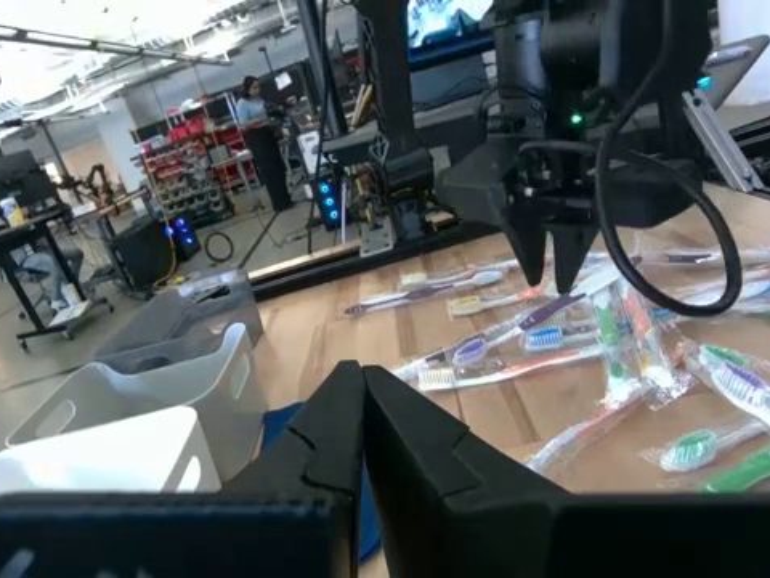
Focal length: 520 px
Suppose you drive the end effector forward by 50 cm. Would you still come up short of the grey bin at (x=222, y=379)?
No
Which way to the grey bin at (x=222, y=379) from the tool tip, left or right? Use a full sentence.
To bring the tool in line with the grey bin at (x=222, y=379), nudge it left.
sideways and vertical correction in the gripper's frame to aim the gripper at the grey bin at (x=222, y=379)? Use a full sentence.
The alignment correction needed for the grey bin at (x=222, y=379) in the end effector's frame is 8.4 cm left and 15.0 cm down.
